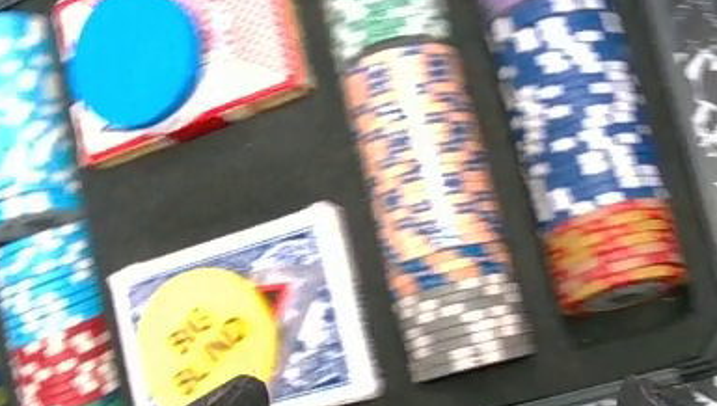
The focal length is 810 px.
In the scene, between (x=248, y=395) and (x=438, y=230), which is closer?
(x=248, y=395)

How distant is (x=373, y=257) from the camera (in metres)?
0.243

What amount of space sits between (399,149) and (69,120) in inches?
4.91

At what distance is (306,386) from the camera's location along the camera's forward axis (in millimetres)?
245

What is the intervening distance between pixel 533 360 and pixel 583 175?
55 millimetres

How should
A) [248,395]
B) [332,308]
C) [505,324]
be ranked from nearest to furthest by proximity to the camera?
[248,395]
[505,324]
[332,308]

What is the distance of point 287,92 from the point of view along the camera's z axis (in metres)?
0.255

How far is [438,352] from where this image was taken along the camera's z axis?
219mm

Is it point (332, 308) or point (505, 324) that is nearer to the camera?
point (505, 324)

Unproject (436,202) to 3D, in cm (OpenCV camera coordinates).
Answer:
(2.2, 0.0, 22.6)

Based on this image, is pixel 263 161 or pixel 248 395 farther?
pixel 263 161

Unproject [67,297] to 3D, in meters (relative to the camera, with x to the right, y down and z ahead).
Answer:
(-0.094, 0.032, 0.281)

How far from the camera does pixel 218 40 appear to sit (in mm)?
267

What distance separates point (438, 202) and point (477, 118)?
0.028 meters

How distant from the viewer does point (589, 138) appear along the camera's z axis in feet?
0.699

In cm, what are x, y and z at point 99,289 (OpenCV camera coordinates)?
(-8.4, 2.9, 27.9)

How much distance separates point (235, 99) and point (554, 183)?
10.3 cm

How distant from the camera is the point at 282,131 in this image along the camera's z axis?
0.855 feet

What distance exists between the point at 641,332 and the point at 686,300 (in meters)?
0.015

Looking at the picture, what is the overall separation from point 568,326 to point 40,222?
178mm

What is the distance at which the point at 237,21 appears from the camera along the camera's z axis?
26.5cm

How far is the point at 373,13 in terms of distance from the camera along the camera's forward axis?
0.796 feet

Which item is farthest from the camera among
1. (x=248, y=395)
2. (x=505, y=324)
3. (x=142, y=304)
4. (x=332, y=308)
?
(x=142, y=304)
